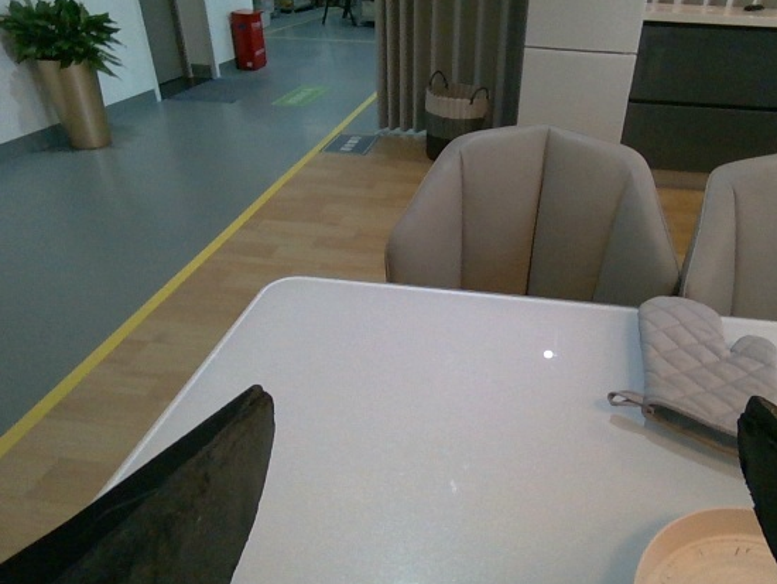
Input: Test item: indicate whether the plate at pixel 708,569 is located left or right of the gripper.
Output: Right.
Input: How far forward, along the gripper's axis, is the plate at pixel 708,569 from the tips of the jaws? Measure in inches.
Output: 7.8 inches.
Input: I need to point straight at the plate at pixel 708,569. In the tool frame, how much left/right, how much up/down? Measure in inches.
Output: Right 7.7 inches, then down 13.6 inches.
